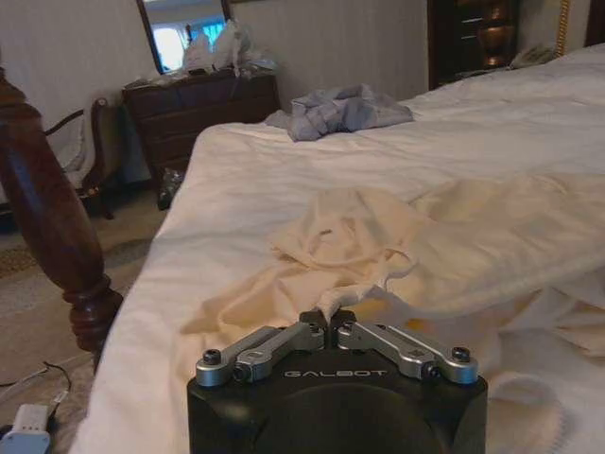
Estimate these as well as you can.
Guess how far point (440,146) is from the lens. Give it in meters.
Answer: Approximately 0.805 m.
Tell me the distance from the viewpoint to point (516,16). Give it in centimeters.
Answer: It's about 247.1 cm away.
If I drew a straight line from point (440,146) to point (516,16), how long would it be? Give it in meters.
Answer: About 2.376 m.
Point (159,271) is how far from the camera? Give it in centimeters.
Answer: It's about 46.6 cm away.
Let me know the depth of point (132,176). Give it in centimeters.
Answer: The camera is 346.6 cm from point (132,176).
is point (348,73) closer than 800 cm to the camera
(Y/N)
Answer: Y
